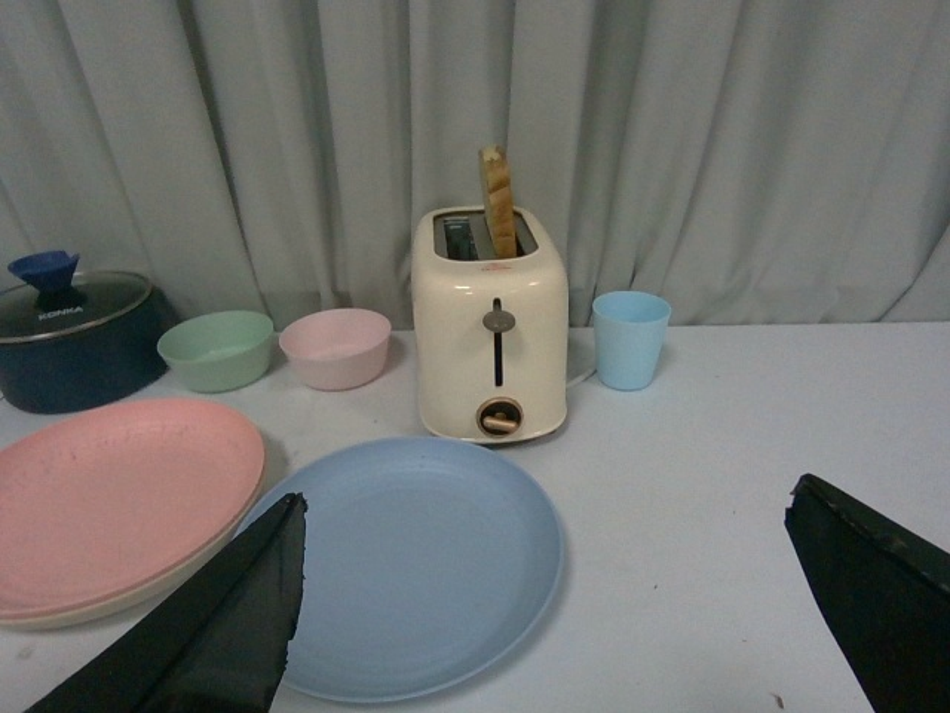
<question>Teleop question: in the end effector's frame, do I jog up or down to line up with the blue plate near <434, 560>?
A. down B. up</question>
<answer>A</answer>
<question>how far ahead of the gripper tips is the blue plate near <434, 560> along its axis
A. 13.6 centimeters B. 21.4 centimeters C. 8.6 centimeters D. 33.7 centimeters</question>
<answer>B</answer>
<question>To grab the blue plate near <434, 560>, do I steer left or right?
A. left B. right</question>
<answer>A</answer>
